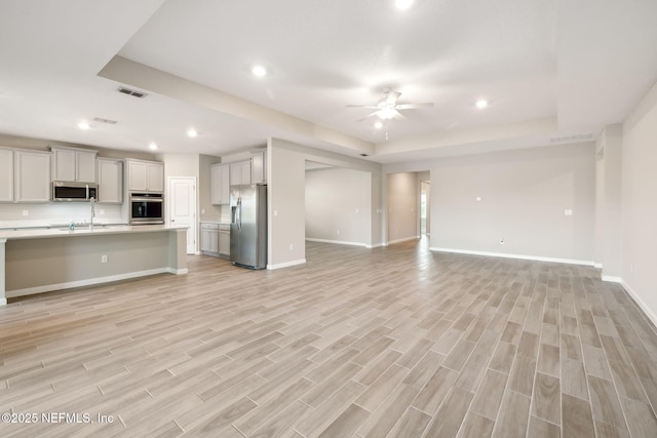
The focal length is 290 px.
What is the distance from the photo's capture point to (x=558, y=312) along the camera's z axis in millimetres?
3543

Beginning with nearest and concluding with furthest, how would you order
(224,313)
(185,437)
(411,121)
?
1. (185,437)
2. (224,313)
3. (411,121)

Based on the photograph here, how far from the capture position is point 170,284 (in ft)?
15.7

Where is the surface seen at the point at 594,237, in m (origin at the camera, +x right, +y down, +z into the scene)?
(5.70, 0.40, 6.15)

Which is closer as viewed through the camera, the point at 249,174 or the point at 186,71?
the point at 186,71

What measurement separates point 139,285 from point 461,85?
5783 mm

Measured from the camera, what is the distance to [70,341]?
109 inches

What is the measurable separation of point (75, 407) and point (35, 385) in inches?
21.6

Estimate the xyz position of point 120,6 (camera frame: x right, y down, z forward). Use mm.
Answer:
(-1519, -1552, 2100)

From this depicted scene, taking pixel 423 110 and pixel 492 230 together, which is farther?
pixel 492 230

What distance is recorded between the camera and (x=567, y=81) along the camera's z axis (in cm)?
322

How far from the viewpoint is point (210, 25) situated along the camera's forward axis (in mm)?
2711

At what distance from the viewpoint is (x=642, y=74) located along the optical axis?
3.02 m

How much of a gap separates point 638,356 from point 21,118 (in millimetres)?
8574

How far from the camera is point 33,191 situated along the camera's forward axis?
19.8 ft

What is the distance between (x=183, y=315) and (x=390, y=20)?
3.84 meters

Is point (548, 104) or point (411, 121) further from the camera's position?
point (411, 121)

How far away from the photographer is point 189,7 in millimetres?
2477

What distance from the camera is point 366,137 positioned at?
278 inches

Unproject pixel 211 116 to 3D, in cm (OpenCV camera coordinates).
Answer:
(-183, -161, 451)

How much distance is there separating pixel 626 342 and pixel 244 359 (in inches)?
141

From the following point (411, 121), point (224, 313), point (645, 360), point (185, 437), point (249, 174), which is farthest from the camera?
point (249, 174)

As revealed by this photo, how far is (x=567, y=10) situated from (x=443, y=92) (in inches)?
87.0
